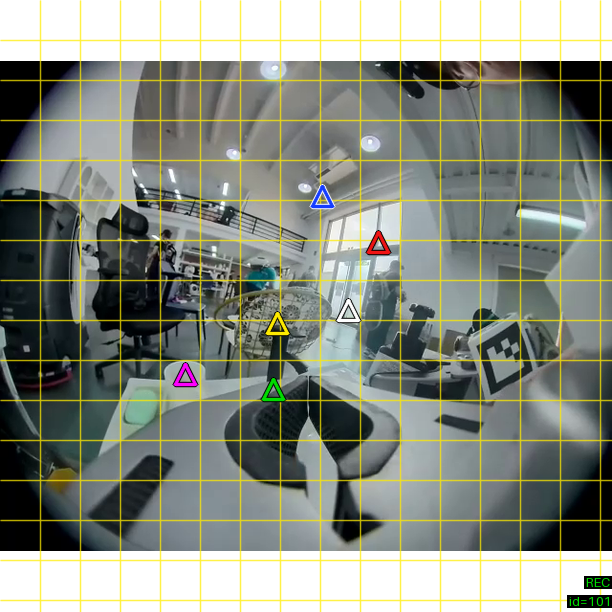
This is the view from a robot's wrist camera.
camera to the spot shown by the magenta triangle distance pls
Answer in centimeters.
21.3 cm
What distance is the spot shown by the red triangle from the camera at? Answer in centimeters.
417.0 cm
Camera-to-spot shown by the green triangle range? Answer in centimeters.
8.0 cm
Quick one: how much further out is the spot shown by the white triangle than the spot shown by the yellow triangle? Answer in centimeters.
441.7 cm
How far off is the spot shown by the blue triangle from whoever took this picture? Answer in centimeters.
505.6 cm
